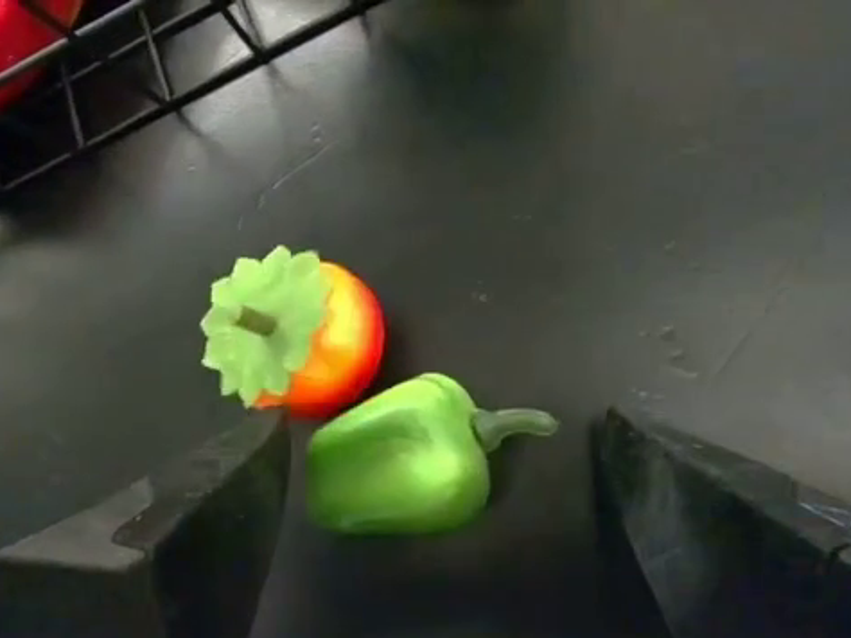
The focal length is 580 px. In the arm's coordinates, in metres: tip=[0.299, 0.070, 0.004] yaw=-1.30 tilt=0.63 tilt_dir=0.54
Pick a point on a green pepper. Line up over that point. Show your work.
Green pepper: pixel (401, 459)
Spot straight below the gripper: (450, 430)
Gap right in the picture ~ -0.008 m
Gap up in the picture ~ -0.006 m
Picture right, in the arm's axes = (cos(yaw), sin(yaw)) = (cos(-1.30), sin(-1.30)) = (0.267, -0.964)
Picture up, in the arm's axes = (-sin(yaw), cos(yaw)) = (0.964, 0.267)
Move = gap right * picture right + gap up * picture up = -0.008 * (0.267, -0.964) + (-0.006) * (0.964, 0.267) = (-0.008, 0.006) m
New position = tip + move = (0.299, 0.070) + (-0.008, 0.006) = (0.291, 0.076) m
Length of the move = sqrt((-0.008)**2 + 0.006**2) = 0.010 m
Lined up before moving (within 0.02 m)? 0.010 < 0.02, so yes
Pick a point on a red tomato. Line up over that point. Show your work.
Red tomato: pixel (329, 342)
Spot straight below the gripper: (450, 430)
Gap right in the picture ~ -0.021 m
Gap up in the picture ~ 0.015 m
Picture right, in the arm's axes = (cos(yaw), sin(yaw)) = (cos(-1.30), sin(-1.30)) = (0.267, -0.964)
Picture up, in the arm's axes = (-sin(yaw), cos(yaw)) = (0.964, 0.267)
Move = gap right * picture right + gap up * picture up = -0.021 * (0.267, -0.964) + 0.015 * (0.964, 0.267) = (0.009, 0.024) m
New position = tip + move = (0.299, 0.070) + (0.009, 0.024) = (0.308, 0.094) m
Length of the move = sqrt(0.009**2 + 0.024**2) = 0.026 m
Lined up before moving (within 0.02 m)? 0.026 >= 0.02, so no
